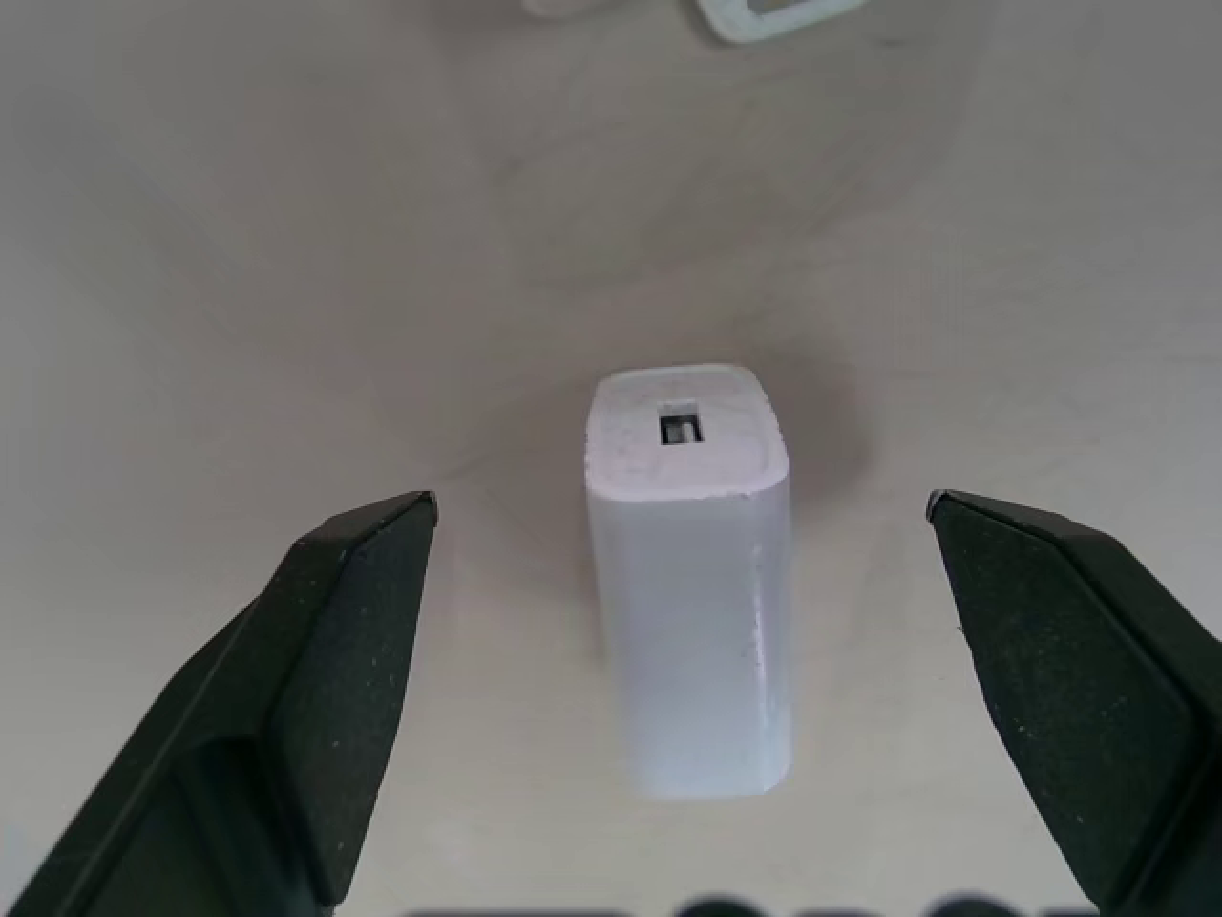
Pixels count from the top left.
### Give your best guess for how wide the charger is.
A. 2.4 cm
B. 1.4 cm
A

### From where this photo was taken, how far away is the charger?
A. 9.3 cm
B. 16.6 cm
A

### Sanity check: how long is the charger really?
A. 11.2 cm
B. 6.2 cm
B

